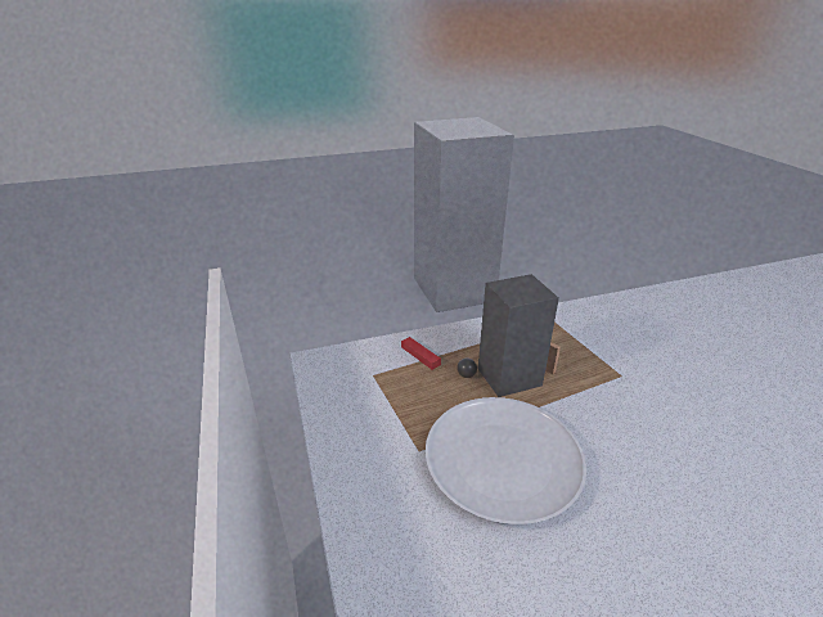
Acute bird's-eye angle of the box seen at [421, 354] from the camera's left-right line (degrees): 50°
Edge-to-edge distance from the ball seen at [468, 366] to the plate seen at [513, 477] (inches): 3 inches
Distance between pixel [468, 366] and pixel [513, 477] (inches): 10 inches
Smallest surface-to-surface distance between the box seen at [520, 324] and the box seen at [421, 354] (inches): 3 inches
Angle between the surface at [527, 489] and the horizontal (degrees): 0°
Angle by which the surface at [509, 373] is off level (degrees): 90°
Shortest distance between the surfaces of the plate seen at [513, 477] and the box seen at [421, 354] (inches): 5 inches
